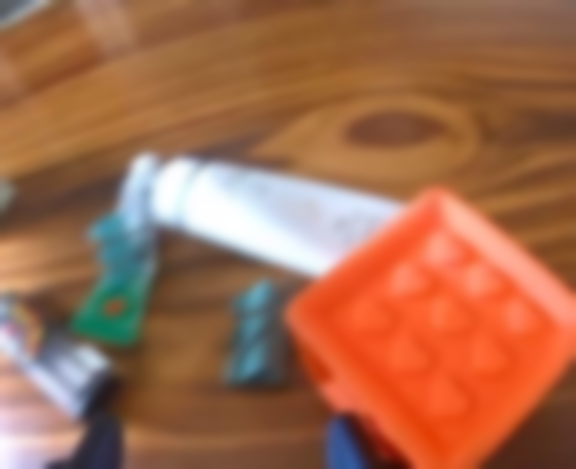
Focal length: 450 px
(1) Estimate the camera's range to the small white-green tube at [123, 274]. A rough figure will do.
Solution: Roughly 17 centimetres.
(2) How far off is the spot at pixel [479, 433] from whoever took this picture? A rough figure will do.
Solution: Roughly 8 centimetres.
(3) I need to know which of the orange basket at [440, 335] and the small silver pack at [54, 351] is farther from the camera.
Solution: The small silver pack.
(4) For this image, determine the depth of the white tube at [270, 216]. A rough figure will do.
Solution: Roughly 16 centimetres.
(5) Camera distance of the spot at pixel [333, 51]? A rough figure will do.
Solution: Roughly 25 centimetres.
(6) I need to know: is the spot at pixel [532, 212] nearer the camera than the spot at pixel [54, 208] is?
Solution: Yes.
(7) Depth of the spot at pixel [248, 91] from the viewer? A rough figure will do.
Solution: Roughly 24 centimetres.
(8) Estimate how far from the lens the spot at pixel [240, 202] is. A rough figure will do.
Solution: Roughly 16 centimetres.
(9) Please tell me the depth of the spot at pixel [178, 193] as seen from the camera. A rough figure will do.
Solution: Roughly 17 centimetres.
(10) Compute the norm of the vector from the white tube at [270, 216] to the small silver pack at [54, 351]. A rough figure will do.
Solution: Roughly 10 centimetres.
